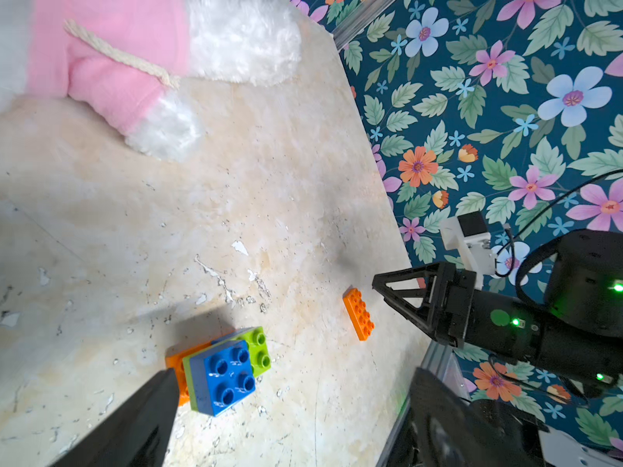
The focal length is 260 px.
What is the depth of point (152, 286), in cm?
19.9
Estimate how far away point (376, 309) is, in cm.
44.4
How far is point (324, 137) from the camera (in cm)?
47.3
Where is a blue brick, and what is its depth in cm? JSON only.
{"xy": [221, 367], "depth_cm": 16.1}
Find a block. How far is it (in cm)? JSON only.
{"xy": [364, 326], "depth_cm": 38.5}
